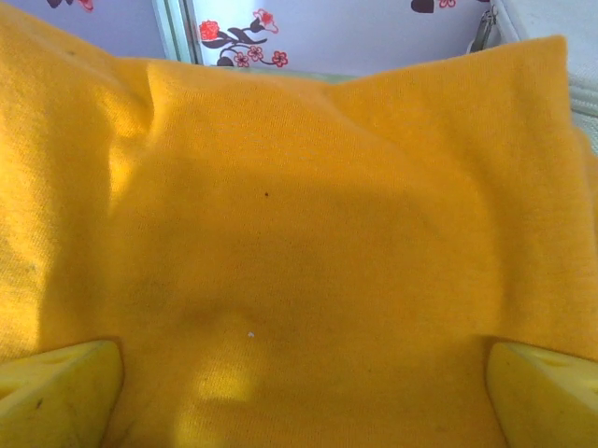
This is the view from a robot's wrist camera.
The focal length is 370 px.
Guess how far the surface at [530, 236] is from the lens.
That's 99 millimetres.
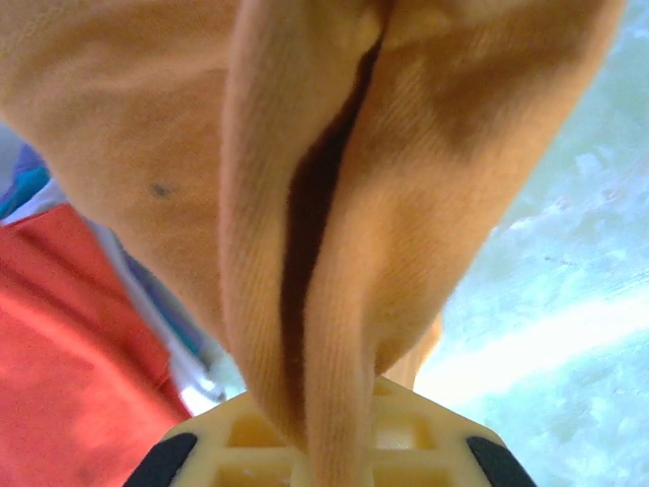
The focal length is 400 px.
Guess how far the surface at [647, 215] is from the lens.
That's 267 millimetres.
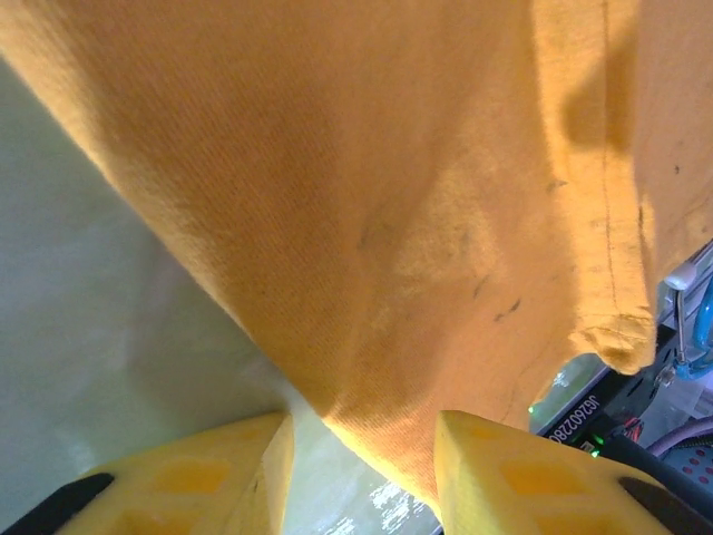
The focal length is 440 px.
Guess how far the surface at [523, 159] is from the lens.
That's 100 millimetres.
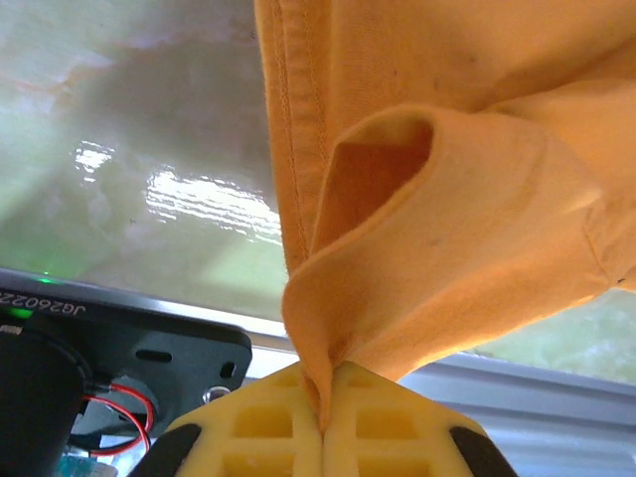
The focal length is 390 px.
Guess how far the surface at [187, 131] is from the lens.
That's 145 millimetres.
